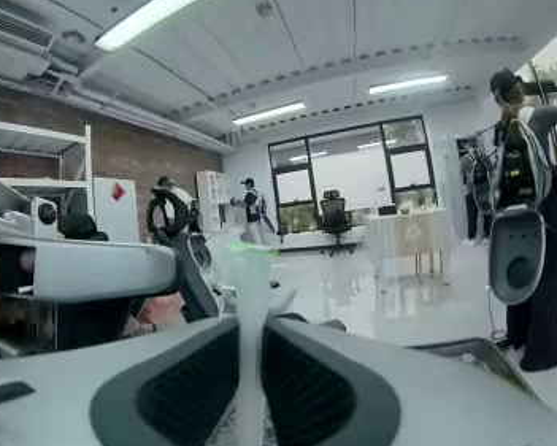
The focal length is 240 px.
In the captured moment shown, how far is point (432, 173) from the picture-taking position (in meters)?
3.935

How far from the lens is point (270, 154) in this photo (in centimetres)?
433.4

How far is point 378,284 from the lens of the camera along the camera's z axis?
2.524 m

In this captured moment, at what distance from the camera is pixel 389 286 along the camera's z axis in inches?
94.92

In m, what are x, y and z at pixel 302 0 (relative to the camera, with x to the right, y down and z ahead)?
(0.259, -1.926, 1.583)

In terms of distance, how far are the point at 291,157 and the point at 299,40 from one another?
2.248 m

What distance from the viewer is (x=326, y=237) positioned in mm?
4339

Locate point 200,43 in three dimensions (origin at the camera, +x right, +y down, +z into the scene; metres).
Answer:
(-0.760, -1.801, 1.929)

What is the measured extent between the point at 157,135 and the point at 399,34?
354.9 centimetres

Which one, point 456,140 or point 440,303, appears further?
point 456,140

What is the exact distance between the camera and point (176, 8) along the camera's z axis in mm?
1102

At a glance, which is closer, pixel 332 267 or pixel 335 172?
pixel 332 267

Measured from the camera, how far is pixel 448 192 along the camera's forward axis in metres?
3.678

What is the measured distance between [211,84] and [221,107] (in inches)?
16.58

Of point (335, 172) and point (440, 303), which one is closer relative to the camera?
point (440, 303)

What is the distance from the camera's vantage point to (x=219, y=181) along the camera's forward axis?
4299 mm

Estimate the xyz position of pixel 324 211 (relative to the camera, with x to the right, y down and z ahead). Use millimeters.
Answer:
(817, -190, 4231)

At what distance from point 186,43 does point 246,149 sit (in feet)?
8.419

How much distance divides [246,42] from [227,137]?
2482 mm

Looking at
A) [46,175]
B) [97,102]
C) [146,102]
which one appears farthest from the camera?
[146,102]

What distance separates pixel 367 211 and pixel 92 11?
4590 mm

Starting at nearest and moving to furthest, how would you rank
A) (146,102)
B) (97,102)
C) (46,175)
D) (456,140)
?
1. (46,175)
2. (97,102)
3. (146,102)
4. (456,140)

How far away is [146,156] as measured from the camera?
2978mm
